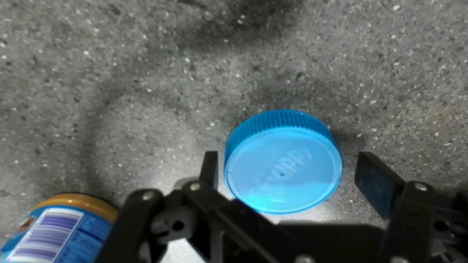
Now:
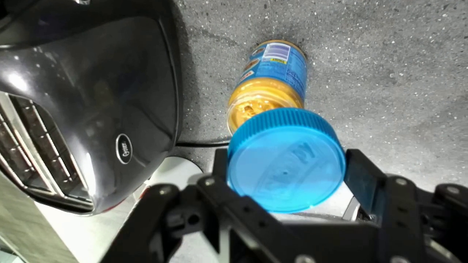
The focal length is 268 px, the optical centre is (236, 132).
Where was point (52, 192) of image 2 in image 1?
out of view
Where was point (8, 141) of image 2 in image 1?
out of view
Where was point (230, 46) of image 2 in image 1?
[3, 197]
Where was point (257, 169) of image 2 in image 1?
moved
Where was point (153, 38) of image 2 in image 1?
out of view
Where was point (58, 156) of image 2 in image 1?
out of view
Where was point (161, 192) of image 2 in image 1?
on the gripper
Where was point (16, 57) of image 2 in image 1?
out of view
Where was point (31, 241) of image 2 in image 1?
out of view
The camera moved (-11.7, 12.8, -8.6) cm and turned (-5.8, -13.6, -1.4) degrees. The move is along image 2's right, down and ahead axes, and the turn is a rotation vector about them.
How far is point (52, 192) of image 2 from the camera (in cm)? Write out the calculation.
Same point in image 1: out of view, so can't triangulate
Estimated depth ≈ 29.7 cm
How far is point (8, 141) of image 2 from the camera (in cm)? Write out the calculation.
Same point in image 1: out of view, so can't triangulate
Estimated depth ≈ 27.2 cm
